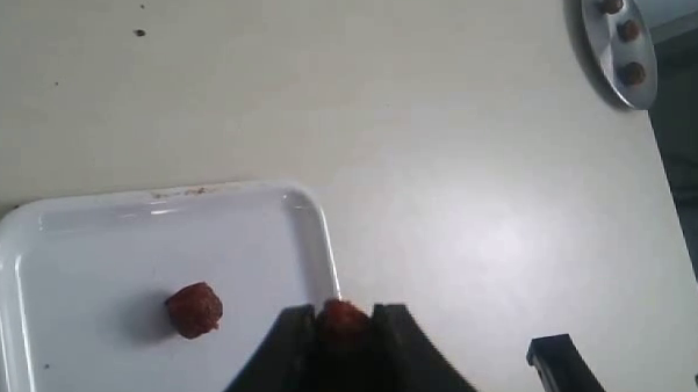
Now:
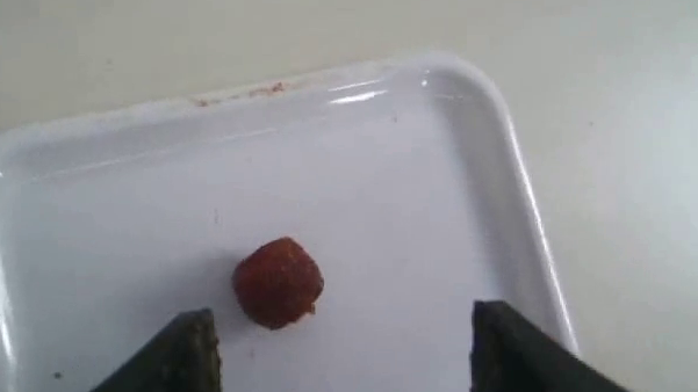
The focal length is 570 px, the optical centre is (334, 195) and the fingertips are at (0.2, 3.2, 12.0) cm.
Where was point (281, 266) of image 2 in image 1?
[204, 298]
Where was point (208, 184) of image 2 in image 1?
[153, 247]
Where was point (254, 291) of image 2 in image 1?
[187, 312]
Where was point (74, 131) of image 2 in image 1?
[78, 206]
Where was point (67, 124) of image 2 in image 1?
[73, 201]
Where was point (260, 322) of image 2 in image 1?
[183, 334]
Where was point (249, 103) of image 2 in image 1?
[184, 198]
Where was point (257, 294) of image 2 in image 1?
[189, 313]
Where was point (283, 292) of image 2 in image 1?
[205, 313]
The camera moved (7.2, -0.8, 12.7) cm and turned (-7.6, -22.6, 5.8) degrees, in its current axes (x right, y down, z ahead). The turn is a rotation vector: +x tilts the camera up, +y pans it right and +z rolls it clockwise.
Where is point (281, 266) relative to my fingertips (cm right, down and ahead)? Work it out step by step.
Match in image 1: (204, 298)
Lens distortion: small
Corrected for the turn = (204, 298) rotated by (7.6, 22.6, -5.8) degrees = (439, 221)
Parallax in x = 439 - 281 = 158 px
Pixels from centre = 439 - 334 = 105 px
Depth = (focal length × move right - pixels from centre × move ahead) / parallax = (570 × 7.2 - 105 × 12.7) / 158 = (4104 - 1333.5) / 158 = 2770.5 / 158 = 17.5 cm
Right of the camera = (x - centre x) × depth / focal length = (281 - 334) × 17.5 / 570 = -1.6 cm
Down from the camera = (y - centre y) × depth / focal length = (266 - 195) × 17.5 / 570 = 2.2 cm
Offset = (right, down, depth) - fingertips = (-1.6, 2.2, 17.5) - (0.2, 3.2, 12.0) = (-1.8, -1.0, 5.5) cm
Between the fingers? no
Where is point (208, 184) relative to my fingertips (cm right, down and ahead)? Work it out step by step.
Match in image 1: (153, 247)
Lens distortion: small
Corrected for the turn = (153, 247) rotated by (7.6, 22.6, -5.8) degrees = (386, 176)
Parallax in x = 386 - 208 = 178 px
Pixels from centre = 386 - 334 = 52 px
Depth = (focal length × move right - pixels from centre × move ahead) / parallax = (570 × 7.2 - 52 × 12.7) / 178 = (4104 - 660.4) / 178 = 3443.6 / 178 = 19.3 cm
Right of the camera = (x - centre x) × depth / focal length = (208 - 334) × 19.3 / 570 = -4.3 cm
Down from the camera = (y - centre y) × depth / focal length = (184 - 195) × 19.3 / 570 = -0.4 cm
Offset = (right, down, depth) - fingertips = (-4.3, -0.4, 19.3) - (0.2, 3.2, 12.0) = (-4.5, -3.6, 7.3) cm
Between the fingers? no
